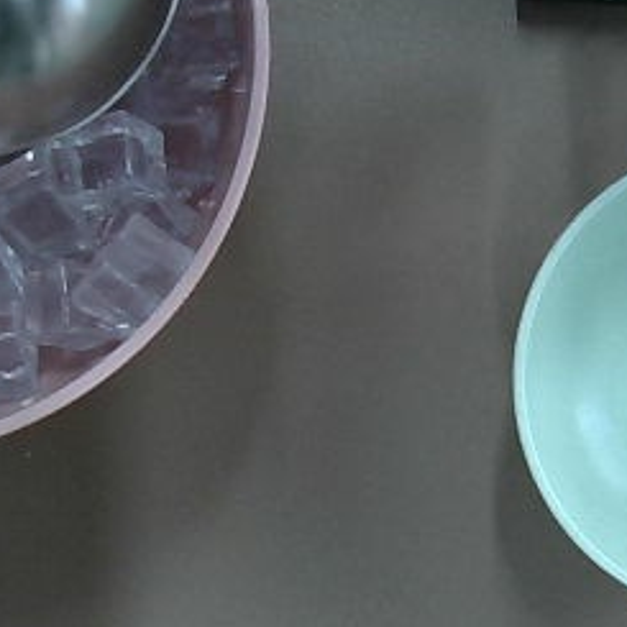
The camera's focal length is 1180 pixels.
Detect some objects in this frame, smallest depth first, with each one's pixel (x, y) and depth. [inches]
- clear ice cube: [113, 152], 12.2 in
- clear ice cube: [124, 285], 12.2 in
- clear ice cube: [52, 318], 12.5 in

